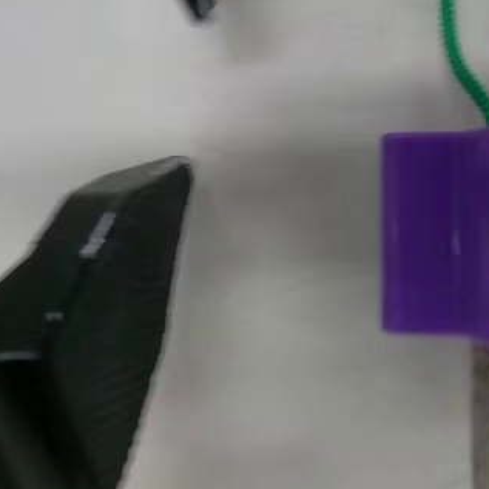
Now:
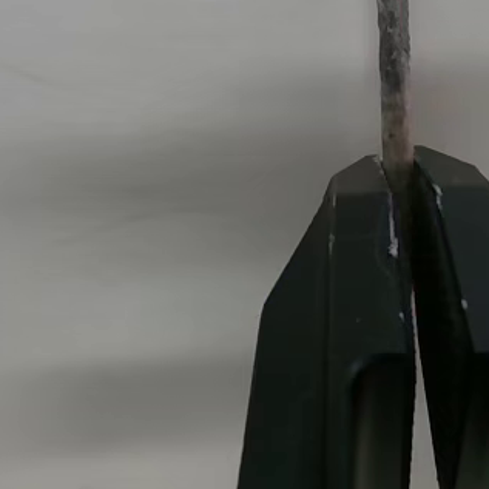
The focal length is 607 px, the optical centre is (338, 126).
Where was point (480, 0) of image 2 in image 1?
out of view
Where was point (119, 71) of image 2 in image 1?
[286, 120]
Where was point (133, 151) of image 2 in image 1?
[300, 193]
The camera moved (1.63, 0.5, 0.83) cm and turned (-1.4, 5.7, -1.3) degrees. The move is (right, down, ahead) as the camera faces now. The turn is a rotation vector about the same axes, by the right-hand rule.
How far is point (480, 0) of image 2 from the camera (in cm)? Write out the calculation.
Same point in image 1: out of view, so can't triangulate
Depth ≈ 10.4 cm
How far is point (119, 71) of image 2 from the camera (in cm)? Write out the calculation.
Same point in image 1: (286, 120)
Lens distortion: small
With the camera's turn undone = (286, 120) rotated by (1.4, -5.7, 1.3) degrees = (225, 103)
Disparity in x = 225 − 119 = 106 px
Pixels from centre = 225 − 338 = -113 px
Depth = (focal length × move right − pixels from centre × move ahead) / disparity = (607 × 1.63 − (-113) × 0.83) / 106 = (989.41 − (-93.79)) / 106 = 1083.2 / 106 = 10.2 cm
